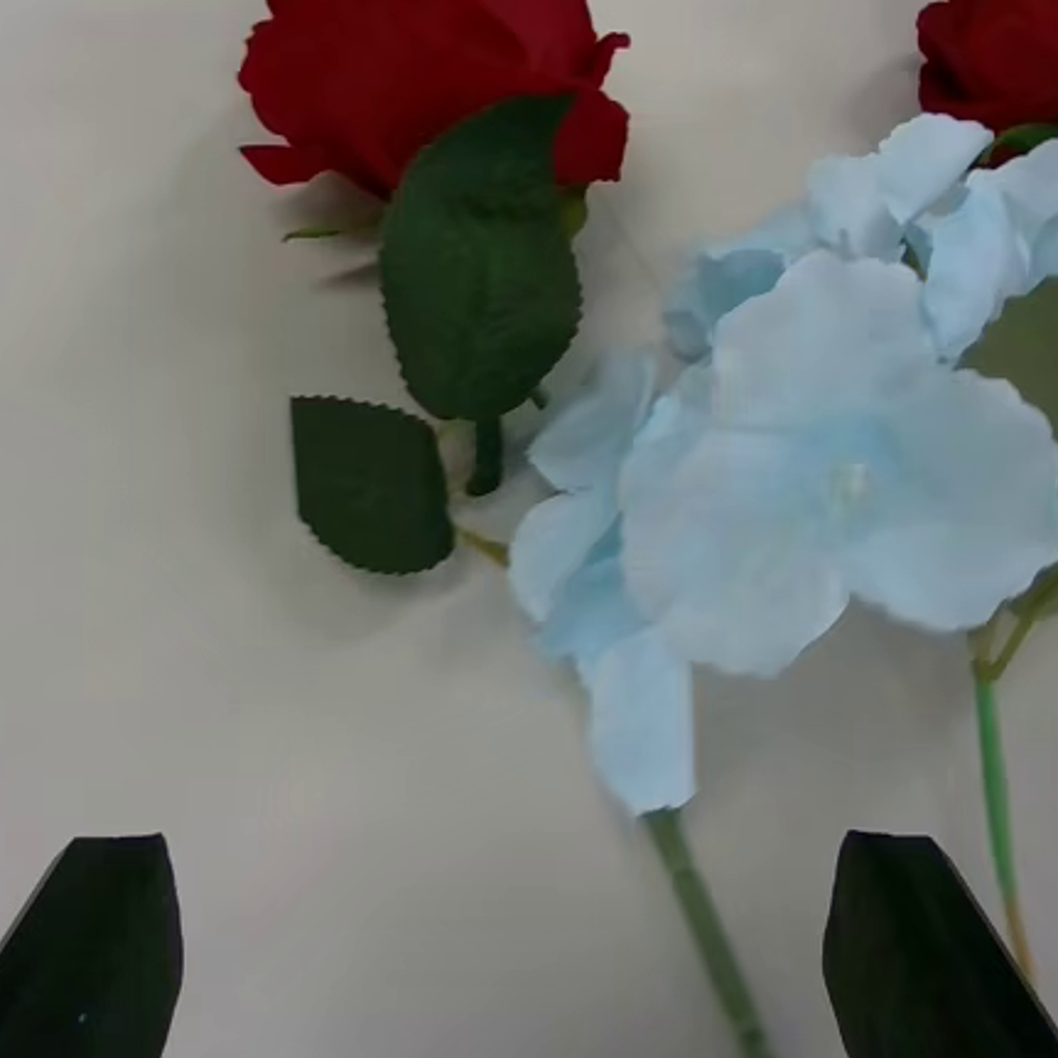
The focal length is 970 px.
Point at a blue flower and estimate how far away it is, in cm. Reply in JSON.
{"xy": [823, 438], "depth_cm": 13.5}
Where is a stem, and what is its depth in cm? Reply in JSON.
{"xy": [698, 907], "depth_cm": 20.7}
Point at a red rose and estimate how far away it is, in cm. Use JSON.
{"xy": [1029, 23], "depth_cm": 26.4}
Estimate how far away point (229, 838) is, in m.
0.189
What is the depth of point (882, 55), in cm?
30.9
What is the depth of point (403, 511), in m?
0.199
